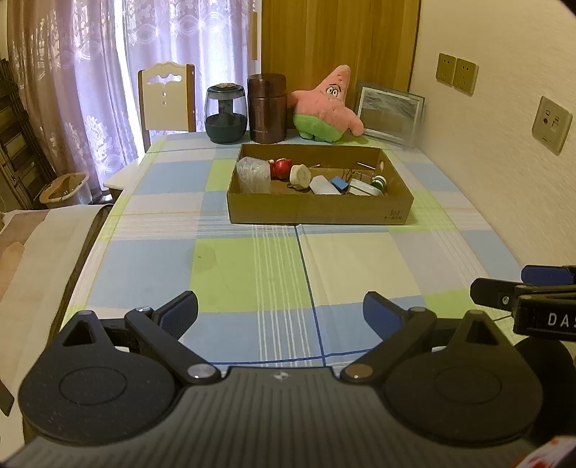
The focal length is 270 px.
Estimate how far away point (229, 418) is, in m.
0.044
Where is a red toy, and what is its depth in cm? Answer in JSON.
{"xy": [280, 168], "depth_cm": 56.1}
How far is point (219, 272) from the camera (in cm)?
39.5
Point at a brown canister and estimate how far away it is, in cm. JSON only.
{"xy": [266, 108], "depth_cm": 67.7}
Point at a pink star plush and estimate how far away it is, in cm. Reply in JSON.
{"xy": [325, 108], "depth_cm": 66.9}
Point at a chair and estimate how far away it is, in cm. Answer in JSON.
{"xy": [166, 99], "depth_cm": 121.2}
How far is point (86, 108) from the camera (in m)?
1.299
